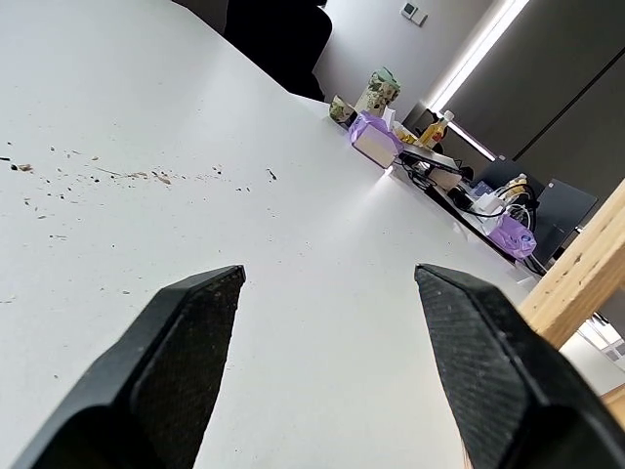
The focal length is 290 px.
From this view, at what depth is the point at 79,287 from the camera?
0.391 feet

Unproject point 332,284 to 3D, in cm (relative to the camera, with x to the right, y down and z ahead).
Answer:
(0.7, 2.3, 21.7)

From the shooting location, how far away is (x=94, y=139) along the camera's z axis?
185 mm

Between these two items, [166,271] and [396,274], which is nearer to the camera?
[166,271]

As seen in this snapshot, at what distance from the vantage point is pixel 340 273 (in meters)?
0.235

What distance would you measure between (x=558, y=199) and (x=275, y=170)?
42.10 inches

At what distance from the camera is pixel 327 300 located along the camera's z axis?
0.201 m

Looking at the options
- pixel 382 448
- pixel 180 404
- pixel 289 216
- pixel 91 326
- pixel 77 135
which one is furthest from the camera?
pixel 289 216

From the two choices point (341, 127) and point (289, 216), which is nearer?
point (289, 216)

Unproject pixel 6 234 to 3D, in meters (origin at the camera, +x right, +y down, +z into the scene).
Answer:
(-0.126, -0.007, 0.117)

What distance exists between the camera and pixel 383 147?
613mm

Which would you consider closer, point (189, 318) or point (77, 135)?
point (189, 318)

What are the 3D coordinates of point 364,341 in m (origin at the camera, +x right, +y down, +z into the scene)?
(0.027, 0.057, 0.192)

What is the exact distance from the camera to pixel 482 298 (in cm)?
6.6

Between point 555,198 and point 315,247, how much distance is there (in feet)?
3.612

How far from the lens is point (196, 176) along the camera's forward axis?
21.8 centimetres

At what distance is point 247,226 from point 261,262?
34mm

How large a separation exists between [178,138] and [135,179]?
0.075 m

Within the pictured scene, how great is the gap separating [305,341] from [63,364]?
0.332 ft

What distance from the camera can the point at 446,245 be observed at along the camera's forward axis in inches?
18.86

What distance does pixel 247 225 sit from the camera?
0.691 feet

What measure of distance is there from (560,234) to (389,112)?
0.665 meters

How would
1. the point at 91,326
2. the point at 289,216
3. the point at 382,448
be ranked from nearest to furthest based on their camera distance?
the point at 91,326 → the point at 382,448 → the point at 289,216
